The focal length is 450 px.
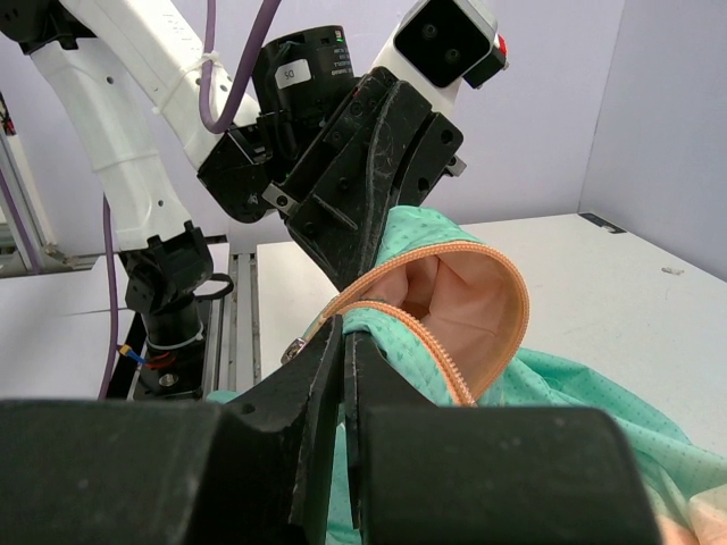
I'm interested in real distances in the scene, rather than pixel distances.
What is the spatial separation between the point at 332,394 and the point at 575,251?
2.605 ft

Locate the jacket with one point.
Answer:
(545, 387)

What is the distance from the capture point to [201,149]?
13.64 inches

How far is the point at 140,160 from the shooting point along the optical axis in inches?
16.83

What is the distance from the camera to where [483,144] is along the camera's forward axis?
0.855 m

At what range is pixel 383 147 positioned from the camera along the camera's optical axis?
0.718 feet

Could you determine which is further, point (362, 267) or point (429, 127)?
point (429, 127)

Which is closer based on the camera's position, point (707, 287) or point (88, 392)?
point (88, 392)

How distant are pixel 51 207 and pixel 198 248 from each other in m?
0.424

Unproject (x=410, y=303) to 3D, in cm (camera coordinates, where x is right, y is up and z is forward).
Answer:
(2.0, -1.0, 19.0)

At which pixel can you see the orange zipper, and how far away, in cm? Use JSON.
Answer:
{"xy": [445, 366], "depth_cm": 14.2}

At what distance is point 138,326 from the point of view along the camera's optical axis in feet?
1.911

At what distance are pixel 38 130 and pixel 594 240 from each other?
949 mm

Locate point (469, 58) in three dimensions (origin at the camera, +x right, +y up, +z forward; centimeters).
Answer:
(5.6, 11.6, 23.3)

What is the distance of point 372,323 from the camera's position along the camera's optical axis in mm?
135

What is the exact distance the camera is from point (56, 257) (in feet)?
2.411

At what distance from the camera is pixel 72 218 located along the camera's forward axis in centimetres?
74.5

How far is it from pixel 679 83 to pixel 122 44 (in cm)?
80.4

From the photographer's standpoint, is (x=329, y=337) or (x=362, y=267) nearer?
(x=329, y=337)
